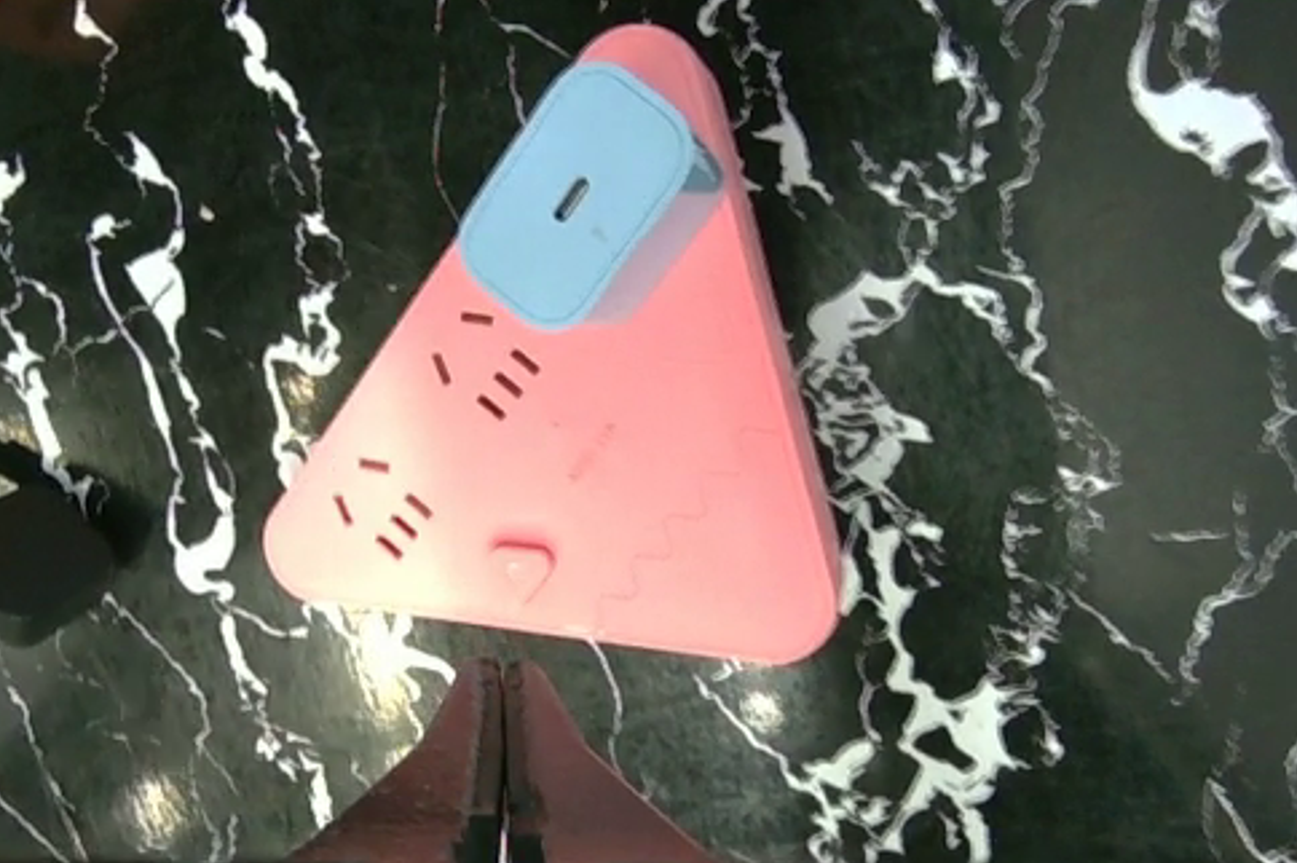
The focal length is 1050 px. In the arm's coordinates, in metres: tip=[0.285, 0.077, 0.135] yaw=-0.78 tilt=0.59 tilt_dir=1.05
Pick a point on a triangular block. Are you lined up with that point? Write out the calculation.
Triangular block: pixel (585, 489)
Where the gripper would land: (574, 521)
Error right in the image ≈ 0.002 m
Error up in the image ≈ 0.008 m
Image right, in the arm's axes = (cos(yaw), sin(yaw)) = (cos(-0.78), sin(-0.78)) = (0.711, -0.703)
Image up, in the arm's axes = (-sin(yaw), cos(yaw)) = (0.703, 0.711)
Move = error right × image right + error up × image up = 0.002 × (0.711, -0.703) + 0.008 × (0.703, 0.711) = (0.007, 0.004) m
New position = tip + move = (0.285, 0.077) + (0.007, 0.004) = (0.292, 0.081) m
Length of the move = √(0.007² + 0.004²) = 0.008 m
Lined up (within 0.02 m)? 0.008 < 0.02, so yes
